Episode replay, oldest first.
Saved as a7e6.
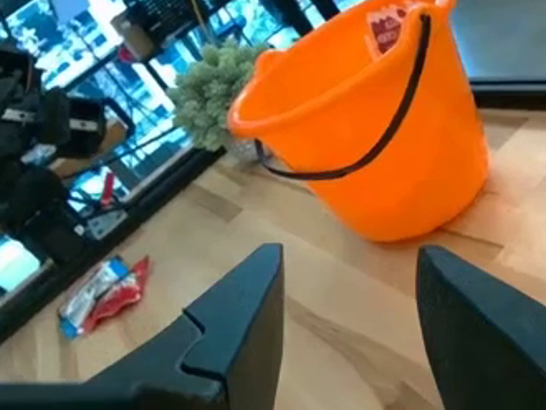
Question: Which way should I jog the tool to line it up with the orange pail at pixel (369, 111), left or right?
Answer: Right

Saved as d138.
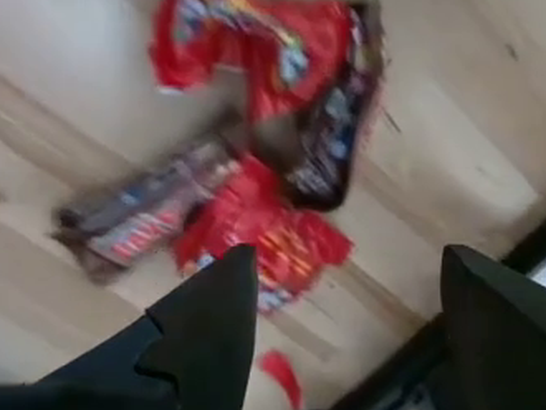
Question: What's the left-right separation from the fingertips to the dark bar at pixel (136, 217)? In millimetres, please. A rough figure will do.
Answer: 83 mm to the left

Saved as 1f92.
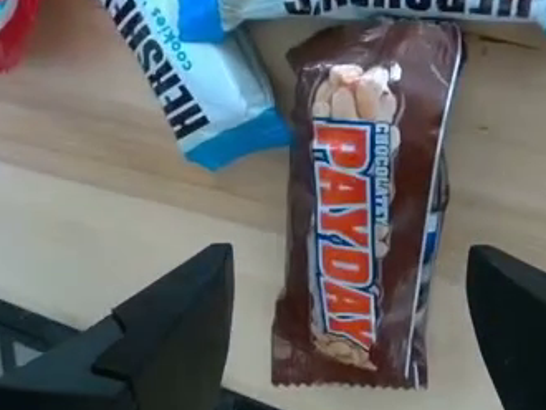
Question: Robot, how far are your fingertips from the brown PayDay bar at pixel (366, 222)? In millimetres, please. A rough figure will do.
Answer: 13 mm

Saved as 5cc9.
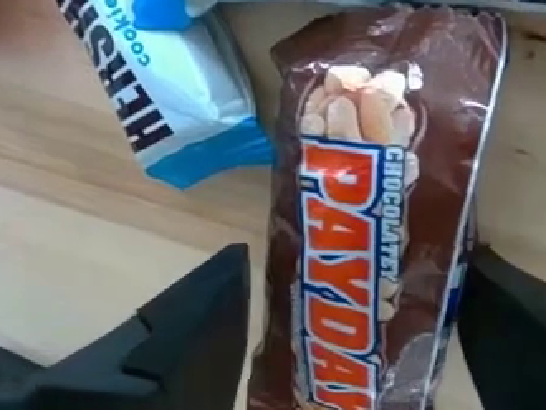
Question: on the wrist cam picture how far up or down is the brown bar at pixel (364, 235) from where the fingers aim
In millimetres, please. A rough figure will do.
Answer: 17 mm up

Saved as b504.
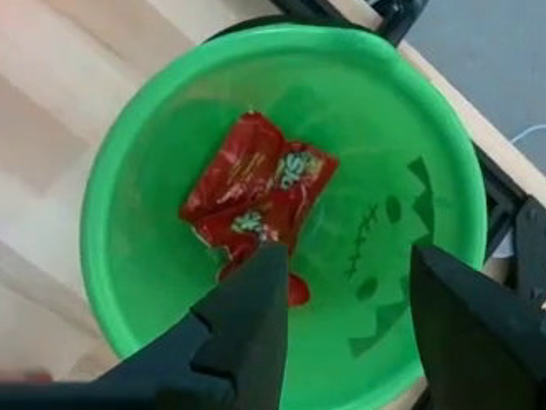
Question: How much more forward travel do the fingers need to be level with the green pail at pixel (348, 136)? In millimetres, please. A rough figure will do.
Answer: 198 mm

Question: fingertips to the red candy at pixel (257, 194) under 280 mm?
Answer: Yes

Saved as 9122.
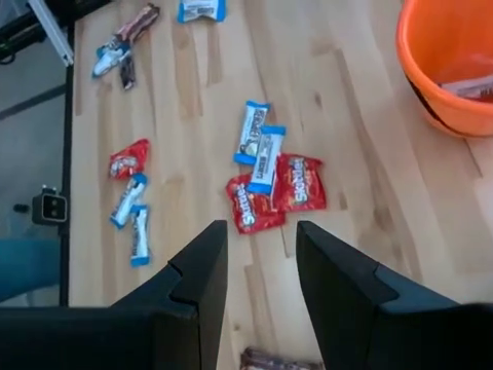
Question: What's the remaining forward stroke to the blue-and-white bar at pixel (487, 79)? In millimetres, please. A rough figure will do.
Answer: 276 mm

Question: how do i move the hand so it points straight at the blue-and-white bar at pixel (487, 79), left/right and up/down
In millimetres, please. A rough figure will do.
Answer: 256 mm to the right; 34 mm up

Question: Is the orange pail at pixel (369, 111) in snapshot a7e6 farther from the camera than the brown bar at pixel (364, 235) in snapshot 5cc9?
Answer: Yes

